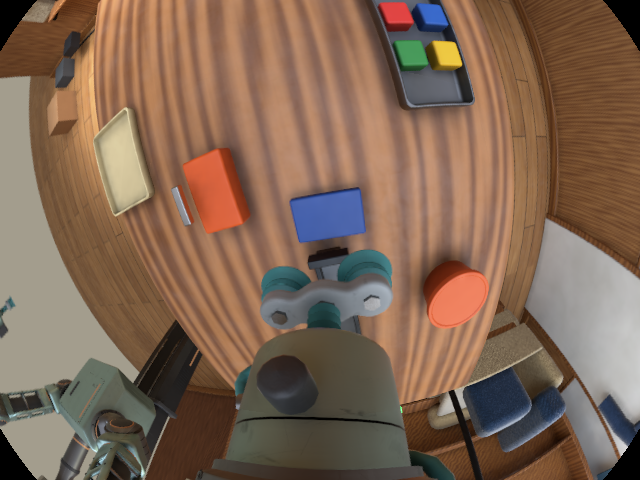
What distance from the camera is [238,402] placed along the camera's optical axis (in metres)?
0.063

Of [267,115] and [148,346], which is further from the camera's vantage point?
[148,346]

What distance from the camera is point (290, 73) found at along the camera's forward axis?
0.720ft

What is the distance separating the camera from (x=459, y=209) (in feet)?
0.918

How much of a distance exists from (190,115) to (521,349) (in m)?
1.519

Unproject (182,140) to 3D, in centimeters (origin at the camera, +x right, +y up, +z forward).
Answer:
(-19.5, 14.1, 25.4)

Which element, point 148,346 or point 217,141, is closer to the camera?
point 217,141

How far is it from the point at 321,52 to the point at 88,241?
8.032 ft

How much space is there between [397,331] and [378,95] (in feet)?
1.263

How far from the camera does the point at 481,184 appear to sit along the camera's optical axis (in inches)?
10.32

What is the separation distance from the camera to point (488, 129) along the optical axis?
0.749 feet

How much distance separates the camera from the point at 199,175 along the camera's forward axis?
0.789 ft

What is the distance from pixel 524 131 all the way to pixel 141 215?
70.23 inches

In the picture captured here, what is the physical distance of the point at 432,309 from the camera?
287 mm

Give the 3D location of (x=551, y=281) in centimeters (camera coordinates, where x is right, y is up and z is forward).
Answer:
(177.8, -31.9, 103.4)

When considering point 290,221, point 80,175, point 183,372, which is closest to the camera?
point 290,221

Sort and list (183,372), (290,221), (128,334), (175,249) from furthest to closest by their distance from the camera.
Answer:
1. (128,334)
2. (183,372)
3. (175,249)
4. (290,221)

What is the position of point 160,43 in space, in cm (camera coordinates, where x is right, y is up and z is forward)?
(-24.7, 30.4, 18.4)

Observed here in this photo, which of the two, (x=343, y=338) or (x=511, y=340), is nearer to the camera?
(x=343, y=338)

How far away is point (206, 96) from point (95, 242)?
2165 mm

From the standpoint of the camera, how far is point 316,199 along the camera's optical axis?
0.271 m

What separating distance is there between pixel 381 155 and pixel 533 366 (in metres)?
1.424

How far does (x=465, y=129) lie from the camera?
23.3cm
